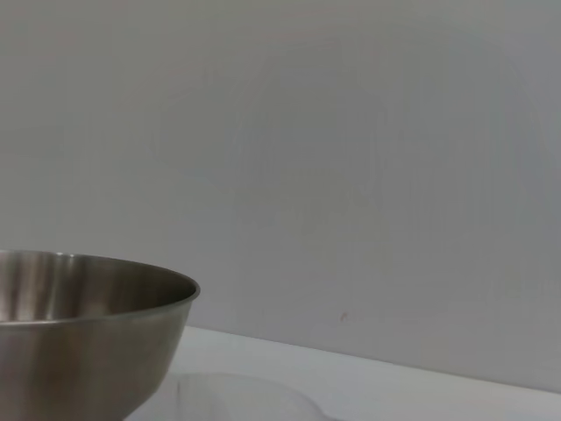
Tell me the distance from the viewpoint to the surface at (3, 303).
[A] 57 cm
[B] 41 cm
B
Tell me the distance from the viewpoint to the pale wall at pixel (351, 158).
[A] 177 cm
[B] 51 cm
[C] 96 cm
B
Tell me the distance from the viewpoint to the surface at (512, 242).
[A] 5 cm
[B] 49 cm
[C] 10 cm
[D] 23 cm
B
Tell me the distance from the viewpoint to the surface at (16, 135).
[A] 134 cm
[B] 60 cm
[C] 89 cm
B
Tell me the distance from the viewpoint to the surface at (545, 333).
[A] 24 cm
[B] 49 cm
B
